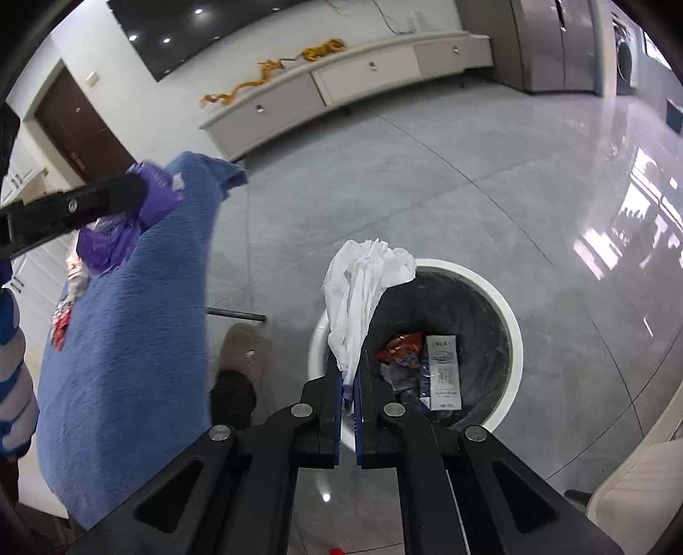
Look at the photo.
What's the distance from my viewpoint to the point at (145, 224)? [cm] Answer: It's roughly 8.9 cm from the lens.
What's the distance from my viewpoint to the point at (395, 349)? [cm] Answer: It's roughly 41.3 cm from the lens.
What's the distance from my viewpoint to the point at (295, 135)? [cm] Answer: It's roughly 139.4 cm from the lens.
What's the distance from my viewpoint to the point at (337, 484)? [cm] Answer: It's roughly 42.6 cm from the lens.
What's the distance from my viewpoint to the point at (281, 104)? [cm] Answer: It's roughly 107.9 cm from the lens.
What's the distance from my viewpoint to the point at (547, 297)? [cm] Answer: It's roughly 47.4 cm from the lens.
